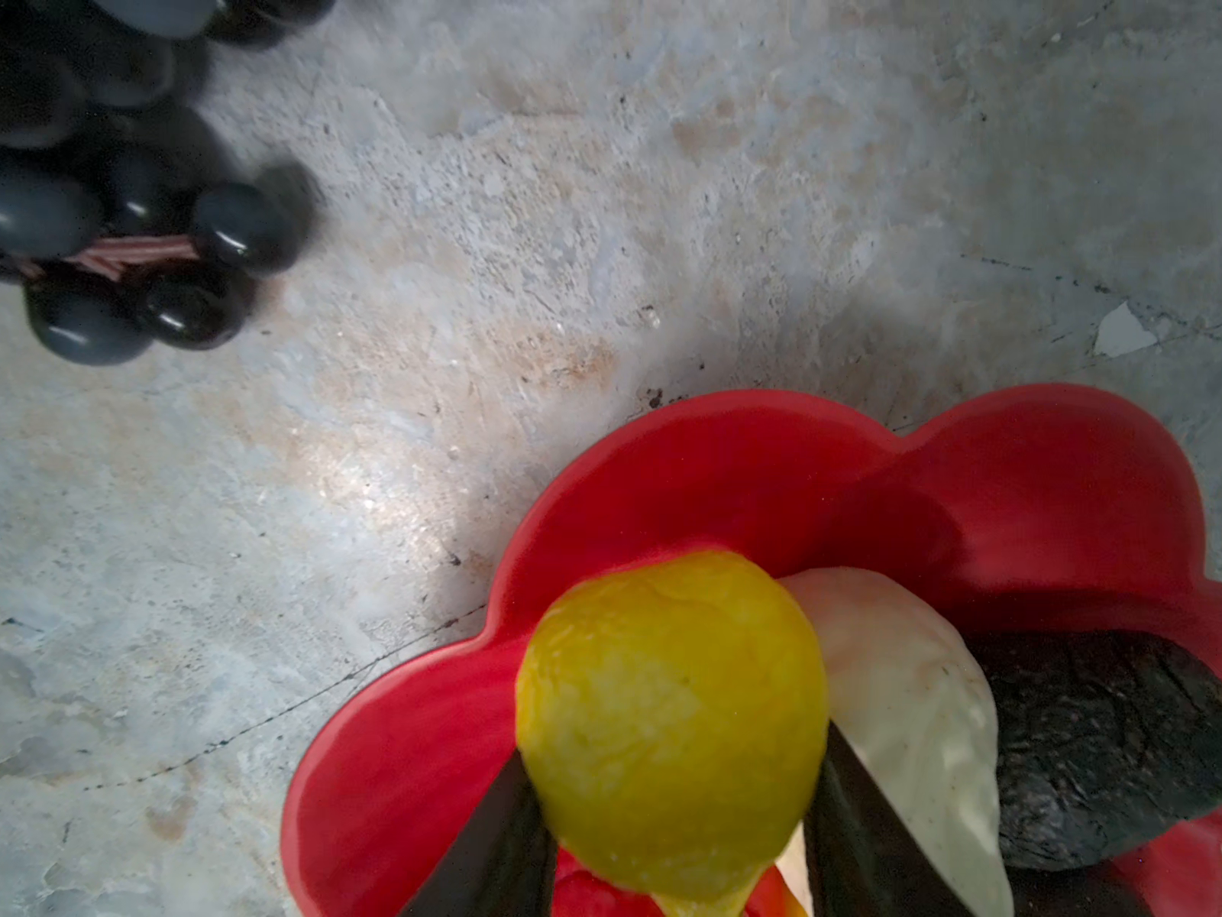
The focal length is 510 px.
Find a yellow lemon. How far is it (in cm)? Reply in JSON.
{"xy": [671, 679], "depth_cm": 6.7}
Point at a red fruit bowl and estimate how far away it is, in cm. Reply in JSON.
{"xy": [1028, 510], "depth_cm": 12.7}
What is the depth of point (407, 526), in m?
0.145
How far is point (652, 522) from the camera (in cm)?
10.9
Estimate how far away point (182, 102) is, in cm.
10.8
